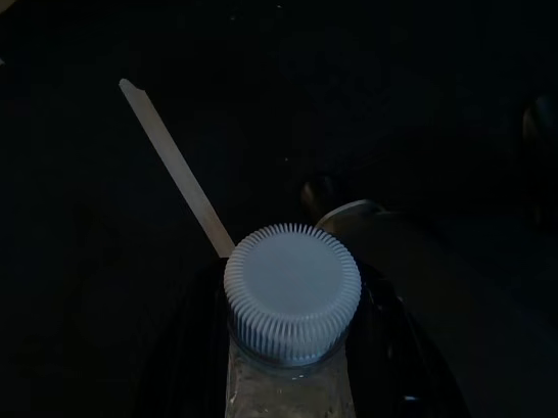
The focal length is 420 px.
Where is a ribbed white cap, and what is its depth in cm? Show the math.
Location: (292, 282)
Edge pixels: (228, 261), (348, 322)
Span in the image = √((348 - 228)² + (322 - 261)²) = 135 px
Actual span ≈ 2.7 cm
Distance from the camera = focal length × actual span / span in the image = 420 × 2.7 / 135 = 8.4 cm
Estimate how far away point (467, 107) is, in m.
0.55
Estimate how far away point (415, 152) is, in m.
0.56
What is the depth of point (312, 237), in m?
0.09
